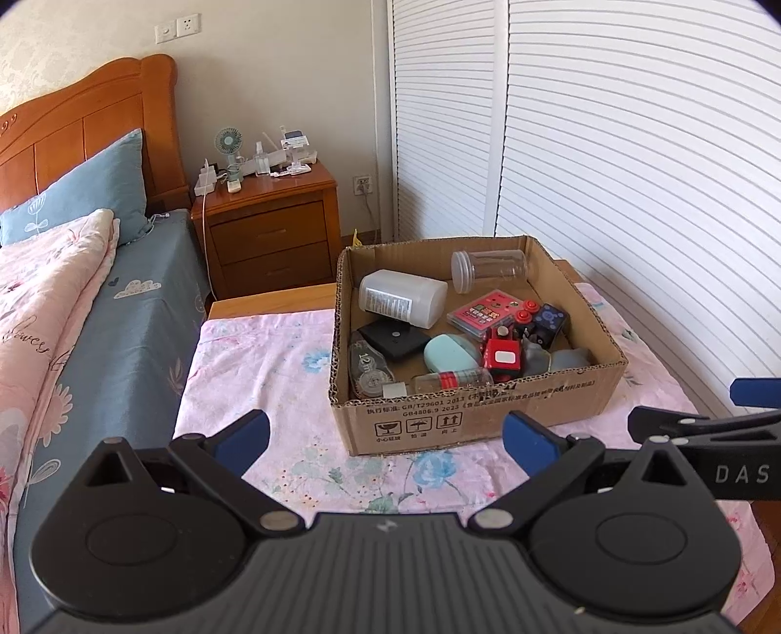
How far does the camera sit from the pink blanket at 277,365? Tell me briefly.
0.389 meters, roughly.

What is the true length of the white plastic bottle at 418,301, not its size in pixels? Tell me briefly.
0.091 meters, roughly.

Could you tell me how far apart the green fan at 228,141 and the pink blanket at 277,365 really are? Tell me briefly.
~1.034 meters

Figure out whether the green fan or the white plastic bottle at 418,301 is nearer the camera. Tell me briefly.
the white plastic bottle

